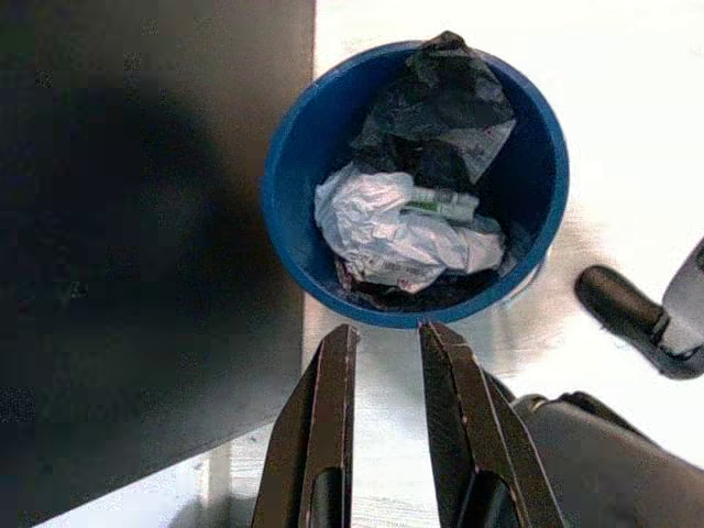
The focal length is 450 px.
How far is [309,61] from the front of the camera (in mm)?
742

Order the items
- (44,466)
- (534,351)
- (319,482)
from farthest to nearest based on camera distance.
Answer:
(534,351)
(44,466)
(319,482)

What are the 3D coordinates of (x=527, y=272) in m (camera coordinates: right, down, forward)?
(0.154, 0.010, 0.407)

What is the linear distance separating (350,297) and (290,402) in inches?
16.81

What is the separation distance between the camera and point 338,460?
6.8 cm

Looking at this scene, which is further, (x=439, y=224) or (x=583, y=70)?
(x=583, y=70)

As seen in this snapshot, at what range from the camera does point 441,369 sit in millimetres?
90

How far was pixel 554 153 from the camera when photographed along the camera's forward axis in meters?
0.420

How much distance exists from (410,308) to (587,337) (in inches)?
10.44

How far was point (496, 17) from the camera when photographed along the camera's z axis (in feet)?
2.416

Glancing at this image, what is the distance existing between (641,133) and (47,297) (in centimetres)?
73.3

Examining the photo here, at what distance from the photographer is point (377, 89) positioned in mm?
501

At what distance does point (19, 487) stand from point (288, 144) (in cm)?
35.7

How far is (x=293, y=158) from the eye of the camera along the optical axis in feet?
1.615

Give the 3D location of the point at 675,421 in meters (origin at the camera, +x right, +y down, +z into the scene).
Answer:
(0.396, 0.199, 0.558)

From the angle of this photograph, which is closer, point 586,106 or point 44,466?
point 44,466

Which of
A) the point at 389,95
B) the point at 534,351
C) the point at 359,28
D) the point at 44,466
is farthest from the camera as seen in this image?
the point at 359,28

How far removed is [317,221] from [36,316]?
1.098 ft

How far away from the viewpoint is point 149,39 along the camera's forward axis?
0.337 metres

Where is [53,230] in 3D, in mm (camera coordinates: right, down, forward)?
(-164, -17, 243)

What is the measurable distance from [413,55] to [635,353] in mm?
467

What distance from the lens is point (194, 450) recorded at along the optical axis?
14.93 inches

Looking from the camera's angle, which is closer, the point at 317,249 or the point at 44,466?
the point at 44,466
